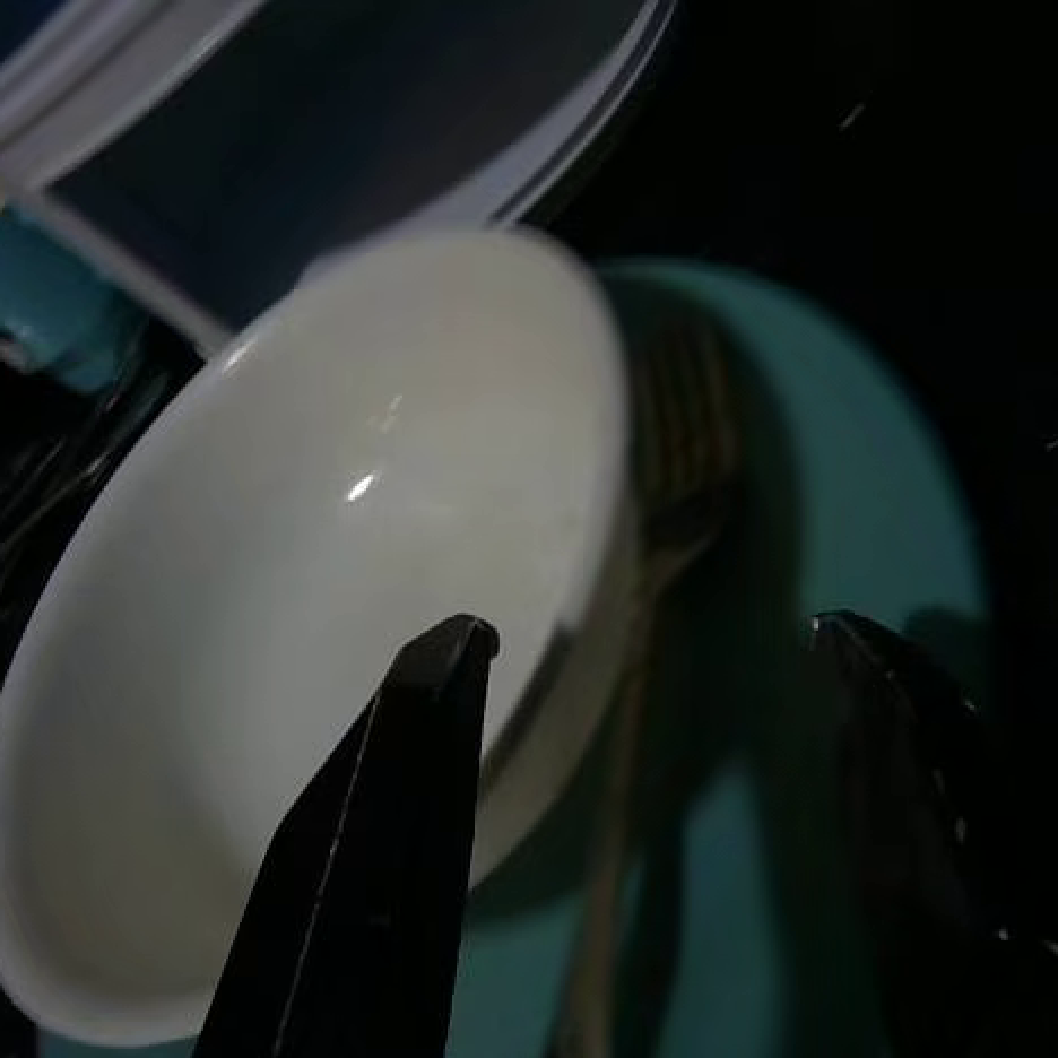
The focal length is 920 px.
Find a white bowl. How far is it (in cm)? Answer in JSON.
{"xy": [313, 636], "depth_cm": 20.6}
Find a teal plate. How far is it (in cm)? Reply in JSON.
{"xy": [857, 500], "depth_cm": 15.7}
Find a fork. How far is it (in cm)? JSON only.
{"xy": [683, 530], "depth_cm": 16.2}
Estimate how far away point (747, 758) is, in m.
0.141
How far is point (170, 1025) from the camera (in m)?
0.118
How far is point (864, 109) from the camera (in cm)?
22.7
